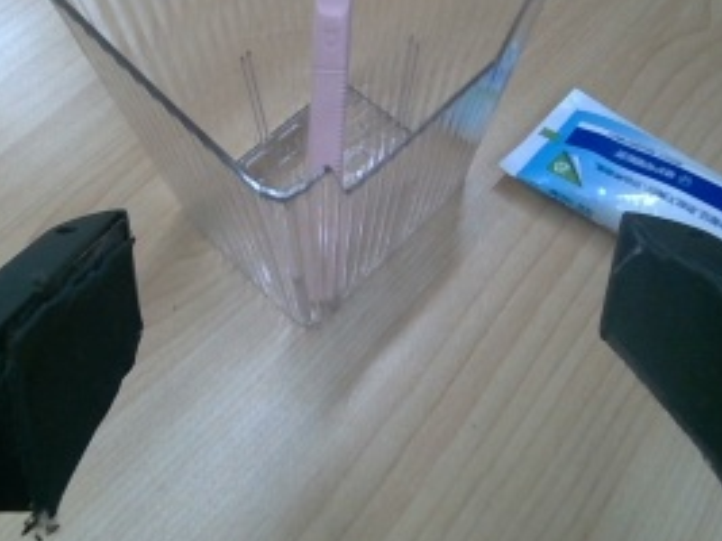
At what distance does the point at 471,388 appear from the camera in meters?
0.219

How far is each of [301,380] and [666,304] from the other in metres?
0.151

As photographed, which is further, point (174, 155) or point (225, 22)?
point (225, 22)

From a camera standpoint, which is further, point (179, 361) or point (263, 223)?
point (179, 361)

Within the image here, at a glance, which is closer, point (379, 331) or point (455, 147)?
point (455, 147)

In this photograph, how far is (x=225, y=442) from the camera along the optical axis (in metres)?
0.208

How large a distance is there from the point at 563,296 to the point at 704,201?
6.2 centimetres

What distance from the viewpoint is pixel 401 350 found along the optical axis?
0.224 m

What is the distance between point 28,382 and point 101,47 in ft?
0.332

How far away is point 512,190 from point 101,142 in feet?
0.607

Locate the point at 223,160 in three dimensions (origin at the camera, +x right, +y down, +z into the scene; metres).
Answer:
(-0.031, -0.025, 0.131)

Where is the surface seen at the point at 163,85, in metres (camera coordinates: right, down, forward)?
(-0.068, -0.063, 0.196)

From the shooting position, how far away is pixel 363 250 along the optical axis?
0.204 m

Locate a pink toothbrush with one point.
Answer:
(328,55)

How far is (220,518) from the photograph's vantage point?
19.8 cm

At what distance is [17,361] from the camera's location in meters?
0.065

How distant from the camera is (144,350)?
0.725ft

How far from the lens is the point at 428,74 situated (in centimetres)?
22.9
